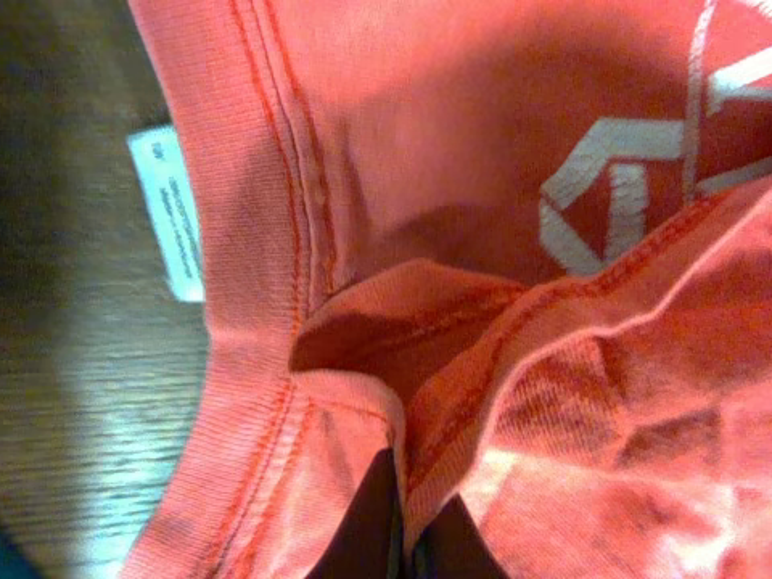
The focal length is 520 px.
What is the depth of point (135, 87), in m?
0.097
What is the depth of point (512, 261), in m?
0.110
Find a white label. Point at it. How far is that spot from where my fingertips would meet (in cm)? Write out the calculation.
Where the fingertips would meet: at (408, 475), depth ≈ 9.5 cm
White label: at (166, 209), depth ≈ 10.3 cm
Forward = object depth - fingertip depth = 10.3 - 9.5 = 0.8 cm
Right of the fingertips ≈ -4.8 cm
Down from the fingertips ≈ -5.0 cm
Straight-line distance = √(forward² + right² + down²) = √(0.8² + (-4.8)² + (-5.0)²) = 7.0 cm
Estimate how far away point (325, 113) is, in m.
0.099
